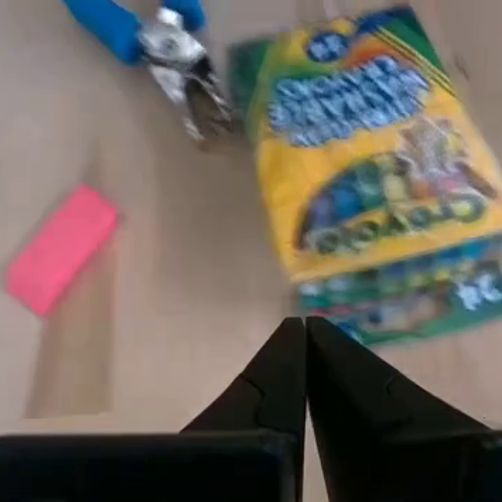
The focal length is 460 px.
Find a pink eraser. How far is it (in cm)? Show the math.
Pixel: (60, 248)
Edge pixels: (19, 299), (103, 197)
Size in pixels = √((103 - 19)² + (299 - 197)²) = 132 px
True size ≈ 4.9 cm
Depth = focal length × true size / size in pixels = 460 × 4.9 / 132 = 17.1 cm
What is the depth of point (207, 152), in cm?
18.6
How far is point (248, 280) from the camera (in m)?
0.165
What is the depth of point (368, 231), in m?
0.132
